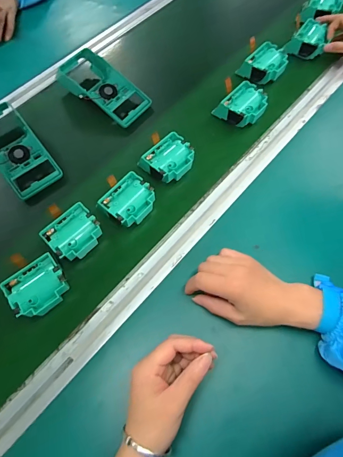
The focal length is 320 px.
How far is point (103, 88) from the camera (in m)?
0.584
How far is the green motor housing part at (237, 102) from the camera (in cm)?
58.2
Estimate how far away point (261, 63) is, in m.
0.614
